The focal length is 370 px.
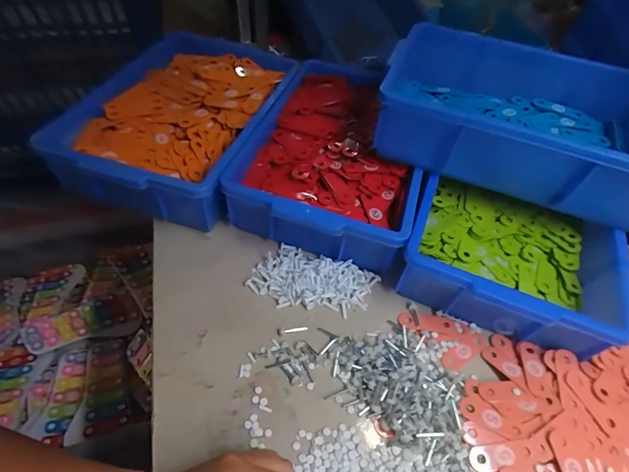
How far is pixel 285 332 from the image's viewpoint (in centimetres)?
43.6

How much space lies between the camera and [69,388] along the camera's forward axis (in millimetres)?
768

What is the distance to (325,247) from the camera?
489 millimetres

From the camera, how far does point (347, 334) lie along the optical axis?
444 millimetres

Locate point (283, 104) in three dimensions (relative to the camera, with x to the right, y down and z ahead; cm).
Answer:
(-4.8, -20.3, 56.5)

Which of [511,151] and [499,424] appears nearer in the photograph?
[499,424]

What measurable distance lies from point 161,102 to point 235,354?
1.264 ft

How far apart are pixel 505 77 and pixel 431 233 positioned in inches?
11.87

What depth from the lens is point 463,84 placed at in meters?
0.605

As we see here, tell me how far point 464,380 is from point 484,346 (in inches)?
2.34

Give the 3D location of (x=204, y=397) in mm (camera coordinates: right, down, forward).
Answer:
(-116, 169, 384)

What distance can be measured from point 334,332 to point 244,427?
14.2 centimetres

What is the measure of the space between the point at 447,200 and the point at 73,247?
3.046 feet

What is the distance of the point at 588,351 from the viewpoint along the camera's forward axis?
16.17 inches

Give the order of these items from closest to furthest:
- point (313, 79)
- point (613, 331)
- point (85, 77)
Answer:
1. point (613, 331)
2. point (313, 79)
3. point (85, 77)

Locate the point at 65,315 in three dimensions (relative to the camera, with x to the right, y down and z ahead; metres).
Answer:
(-0.560, 0.179, 0.820)

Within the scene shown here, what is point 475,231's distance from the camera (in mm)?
503

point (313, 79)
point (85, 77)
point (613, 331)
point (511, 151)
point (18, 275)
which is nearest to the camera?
point (613, 331)

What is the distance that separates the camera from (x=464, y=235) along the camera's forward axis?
49.5 cm

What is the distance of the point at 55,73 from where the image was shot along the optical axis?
75.7cm

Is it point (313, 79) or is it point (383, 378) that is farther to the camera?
point (313, 79)

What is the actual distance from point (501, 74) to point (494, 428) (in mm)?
512

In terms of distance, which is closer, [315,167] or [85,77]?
[315,167]
